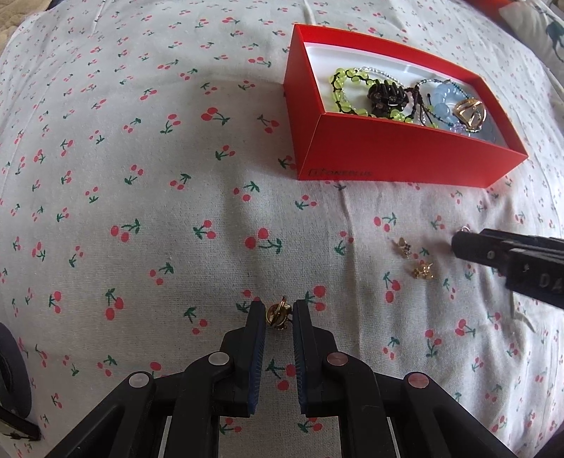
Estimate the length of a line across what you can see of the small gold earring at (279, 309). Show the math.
Real size: about 1.6 cm
Endpoints: (275, 328), (282, 297)
Size in pixels = sqrt((282 - 275)^2 + (328 - 297)^2) = 32 px
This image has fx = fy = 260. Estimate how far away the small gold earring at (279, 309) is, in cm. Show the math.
Distance from the camera = focal length * real size / size in pixels = 260 * 1.6 / 32 = 13.0 cm
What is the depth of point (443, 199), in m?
0.165
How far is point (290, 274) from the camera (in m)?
0.135
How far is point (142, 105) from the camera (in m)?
0.154
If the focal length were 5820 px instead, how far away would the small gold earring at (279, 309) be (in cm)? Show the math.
Distance from the camera = focal length * real size / size in pixels = 5820 * 1.6 / 32 = 291.0 cm
